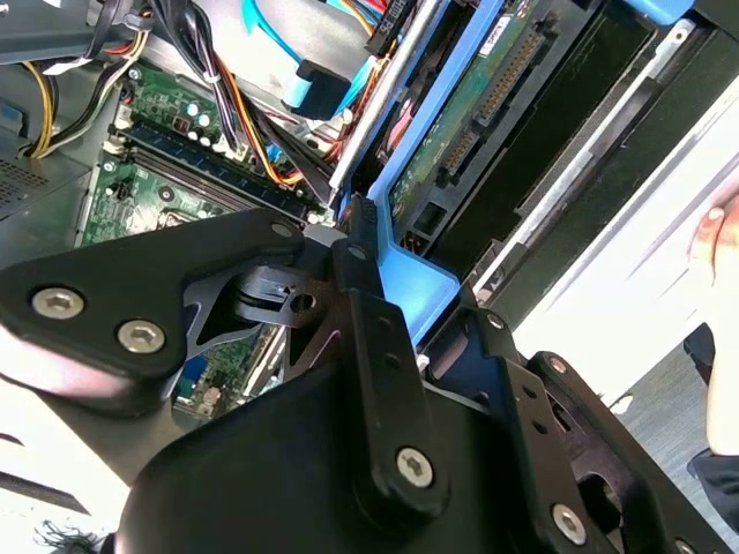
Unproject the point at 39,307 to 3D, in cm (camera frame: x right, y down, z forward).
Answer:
(-4.5, 0.5, 6.2)

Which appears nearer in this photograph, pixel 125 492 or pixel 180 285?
pixel 125 492

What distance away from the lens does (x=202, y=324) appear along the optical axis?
0.094m

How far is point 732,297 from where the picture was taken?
374 millimetres

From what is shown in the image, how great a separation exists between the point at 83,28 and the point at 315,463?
0.894 feet

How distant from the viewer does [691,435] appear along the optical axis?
1.674m

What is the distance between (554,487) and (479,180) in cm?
10.2

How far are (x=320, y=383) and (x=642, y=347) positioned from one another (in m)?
0.453

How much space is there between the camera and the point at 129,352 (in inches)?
2.46

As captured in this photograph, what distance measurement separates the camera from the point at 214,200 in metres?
0.342

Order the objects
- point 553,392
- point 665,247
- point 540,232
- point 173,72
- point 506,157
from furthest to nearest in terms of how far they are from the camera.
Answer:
point 665,247, point 173,72, point 540,232, point 506,157, point 553,392

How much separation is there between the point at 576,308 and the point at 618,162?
26.7cm

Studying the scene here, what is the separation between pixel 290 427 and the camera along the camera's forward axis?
6.7cm

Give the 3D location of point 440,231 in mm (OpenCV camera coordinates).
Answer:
(25, -15, 156)

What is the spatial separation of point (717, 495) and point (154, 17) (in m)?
0.757

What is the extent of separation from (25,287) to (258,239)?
0.045 m

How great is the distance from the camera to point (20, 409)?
0.062 metres

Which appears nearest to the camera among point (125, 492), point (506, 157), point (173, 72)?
point (125, 492)

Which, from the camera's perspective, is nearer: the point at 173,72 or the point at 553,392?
the point at 553,392

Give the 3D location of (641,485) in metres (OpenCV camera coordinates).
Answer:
(0.053, 0.041, 0.087)

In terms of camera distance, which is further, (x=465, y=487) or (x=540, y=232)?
(x=540, y=232)

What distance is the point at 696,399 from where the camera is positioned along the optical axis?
5.211 feet

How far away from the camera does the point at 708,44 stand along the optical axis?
0.503 ft
